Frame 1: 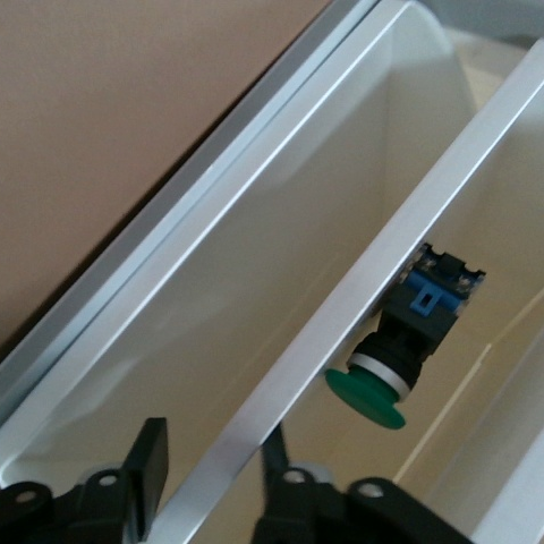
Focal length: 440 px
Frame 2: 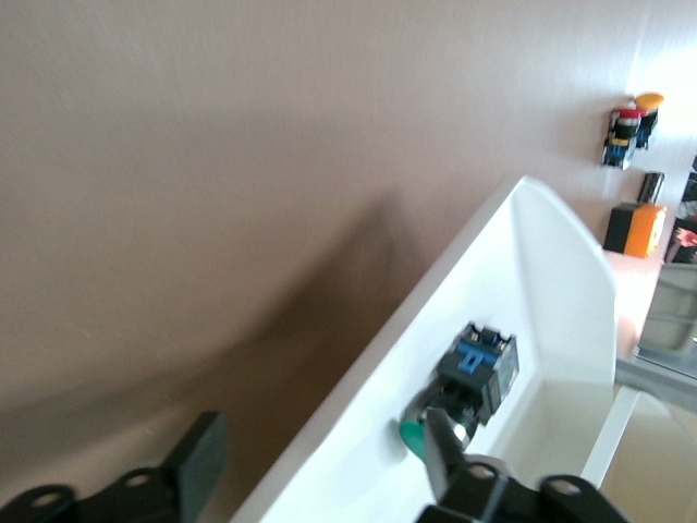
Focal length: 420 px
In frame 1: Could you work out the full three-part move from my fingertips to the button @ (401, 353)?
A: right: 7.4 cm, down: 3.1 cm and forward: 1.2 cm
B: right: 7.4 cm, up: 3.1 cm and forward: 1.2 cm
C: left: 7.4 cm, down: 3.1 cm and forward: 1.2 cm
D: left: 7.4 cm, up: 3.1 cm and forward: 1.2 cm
B
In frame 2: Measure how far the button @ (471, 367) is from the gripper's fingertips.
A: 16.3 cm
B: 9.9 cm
B
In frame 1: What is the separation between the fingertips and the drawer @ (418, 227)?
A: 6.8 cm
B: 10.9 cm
B
